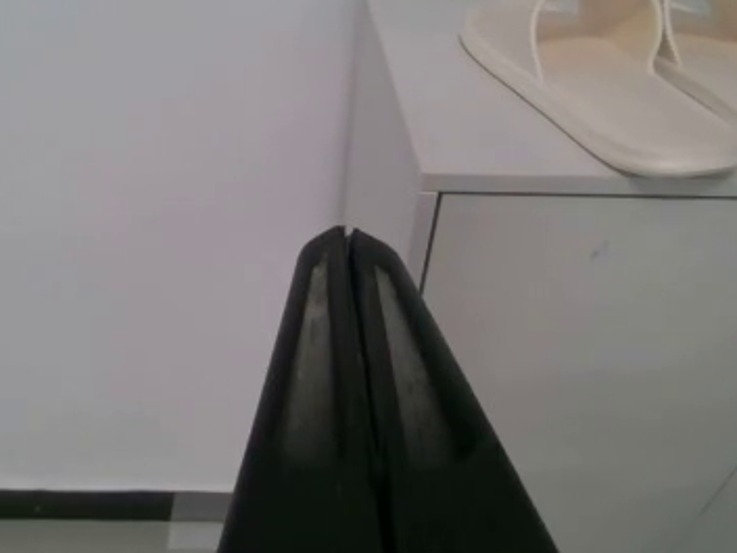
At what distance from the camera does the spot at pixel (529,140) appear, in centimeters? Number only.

28.5

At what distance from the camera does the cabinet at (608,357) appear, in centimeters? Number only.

34.0

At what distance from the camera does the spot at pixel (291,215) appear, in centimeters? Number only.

54.5

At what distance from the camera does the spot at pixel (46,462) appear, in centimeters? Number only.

70.6

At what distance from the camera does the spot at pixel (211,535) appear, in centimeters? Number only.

77.7

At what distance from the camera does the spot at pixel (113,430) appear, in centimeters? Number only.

68.4

